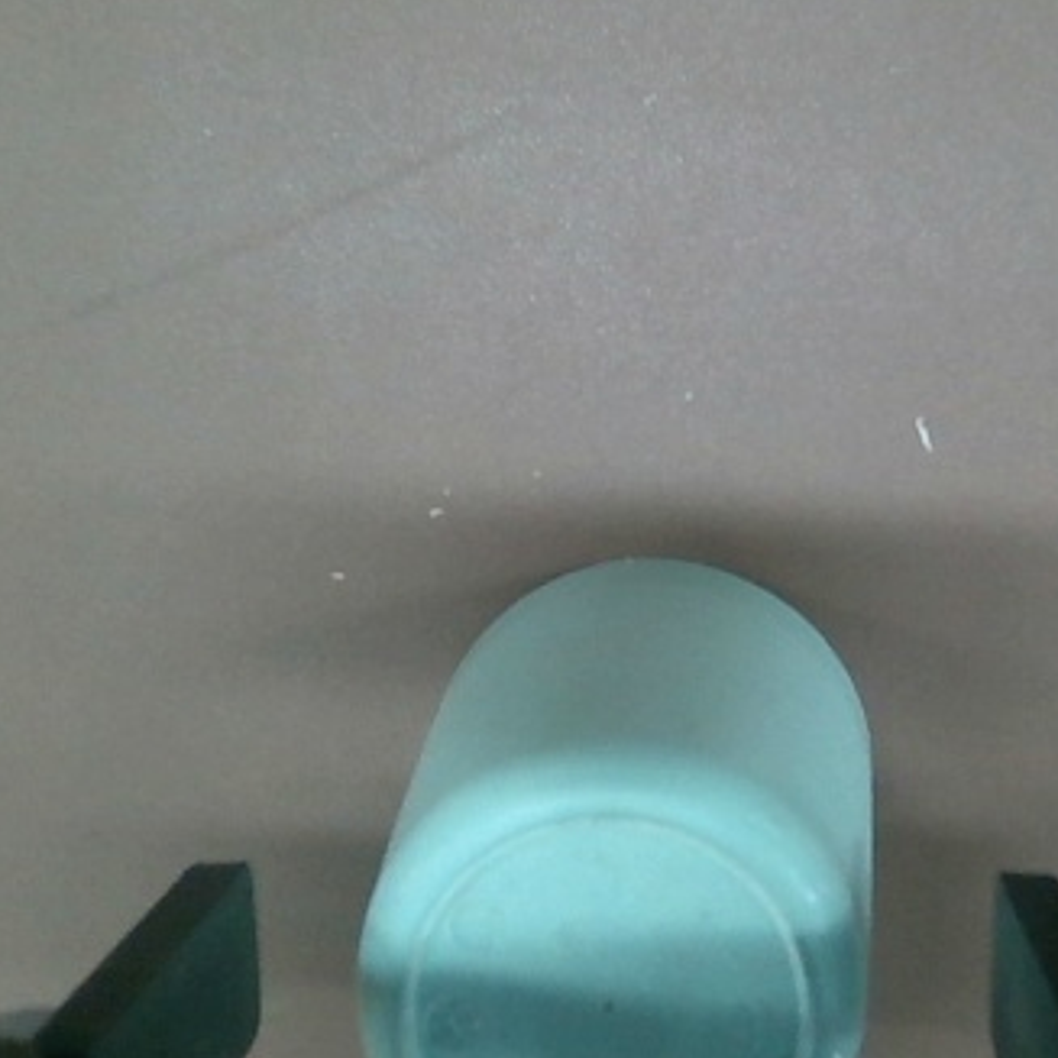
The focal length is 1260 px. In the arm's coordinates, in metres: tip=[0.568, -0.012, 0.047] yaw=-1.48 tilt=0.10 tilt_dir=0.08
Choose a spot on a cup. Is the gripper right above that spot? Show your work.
Cup: at (616, 943)
Spot straight below the gripper: (637, 904)
Gap right in the image ≈ 0.000 m
Gap up in the image ≈ 0.010 m (as if seen from straight overhead; perspective puts the point's pixel below the landing spot)
Image right, in the arm's axes = (cos(yaw), sin(yaw)) = (cos(-1.48), sin(-1.48)) = (0.091, -0.996)
Image up, in the arm's axes = (-sin(yaw), cos(yaw)) = (0.996, 0.091)
Move = gap right · image right + gap up · image up = 0.000 · (0.091, -0.996) + 0.010 · (0.996, 0.091) = (0.010, 0.001) m
Target = tip + move = (0.568, -0.012) + (0.010, 0.001) = (0.578, -0.011) m
Distance to move = √(0.010² + 0.001²) = 0.010 m
Lined up (within 0.02 m)? 0.010 < 0.02, so yes
